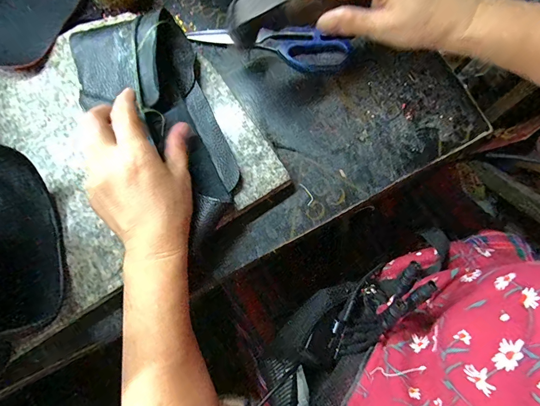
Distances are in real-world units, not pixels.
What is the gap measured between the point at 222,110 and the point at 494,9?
9.67 inches

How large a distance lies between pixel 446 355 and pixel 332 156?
0.199 m

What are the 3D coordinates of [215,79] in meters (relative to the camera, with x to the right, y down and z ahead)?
(-0.057, -0.128, 0.358)

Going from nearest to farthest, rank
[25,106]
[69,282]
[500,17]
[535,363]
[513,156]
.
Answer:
[535,363] → [500,17] → [69,282] → [25,106] → [513,156]

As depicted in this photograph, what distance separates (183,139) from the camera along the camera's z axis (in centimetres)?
31.6

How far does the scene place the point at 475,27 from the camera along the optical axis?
0.905 ft

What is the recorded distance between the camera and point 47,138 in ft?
1.146

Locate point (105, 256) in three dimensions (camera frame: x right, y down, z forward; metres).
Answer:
(-0.153, 0.050, 0.322)

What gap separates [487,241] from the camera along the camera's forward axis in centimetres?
44.6

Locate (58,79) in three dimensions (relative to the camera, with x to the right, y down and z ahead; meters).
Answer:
(-0.223, -0.130, 0.364)

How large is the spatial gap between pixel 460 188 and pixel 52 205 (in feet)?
3.038

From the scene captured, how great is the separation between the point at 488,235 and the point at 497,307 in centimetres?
24.5

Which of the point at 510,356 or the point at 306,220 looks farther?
the point at 306,220

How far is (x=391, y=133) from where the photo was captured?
1.165 ft

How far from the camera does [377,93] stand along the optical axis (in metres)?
0.366

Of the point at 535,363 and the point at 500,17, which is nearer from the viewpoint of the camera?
the point at 535,363

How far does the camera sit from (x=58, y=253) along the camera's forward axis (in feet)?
1.055

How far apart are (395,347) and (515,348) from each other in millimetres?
88

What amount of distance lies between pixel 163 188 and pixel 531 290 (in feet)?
0.914

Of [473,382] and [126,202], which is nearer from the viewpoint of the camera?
[473,382]

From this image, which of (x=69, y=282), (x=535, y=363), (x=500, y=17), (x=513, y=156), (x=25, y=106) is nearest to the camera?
(x=535, y=363)

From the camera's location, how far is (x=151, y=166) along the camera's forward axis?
0.275 m

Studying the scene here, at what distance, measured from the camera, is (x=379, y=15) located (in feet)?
0.937
